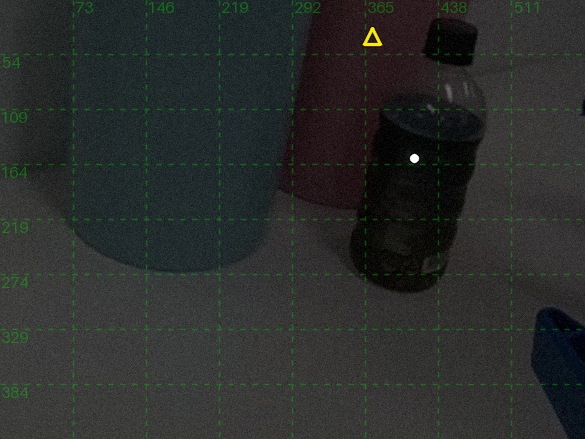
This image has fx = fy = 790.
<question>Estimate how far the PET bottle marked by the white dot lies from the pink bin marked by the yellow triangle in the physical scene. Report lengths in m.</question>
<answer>0.109m</answer>
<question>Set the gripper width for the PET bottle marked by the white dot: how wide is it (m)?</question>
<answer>0.064m</answer>
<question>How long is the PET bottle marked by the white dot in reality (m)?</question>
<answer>0.179m</answer>
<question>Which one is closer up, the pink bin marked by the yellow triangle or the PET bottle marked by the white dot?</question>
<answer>The PET bottle</answer>
